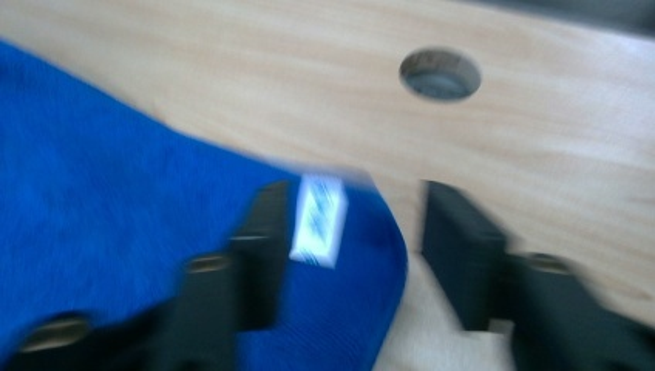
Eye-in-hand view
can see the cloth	yes
